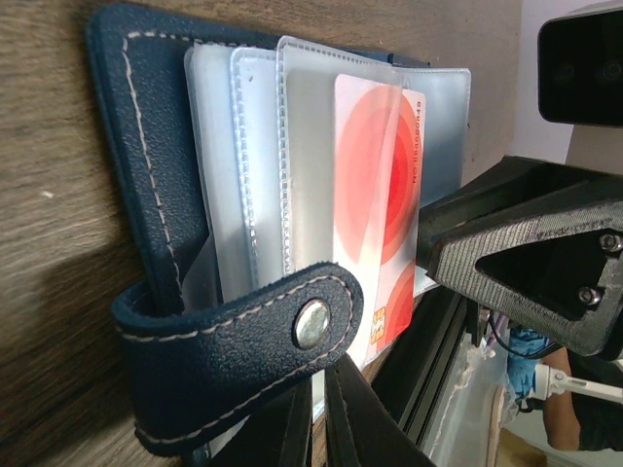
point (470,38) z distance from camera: 0.262 m
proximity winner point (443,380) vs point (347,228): point (347,228)
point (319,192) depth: 0.087 m
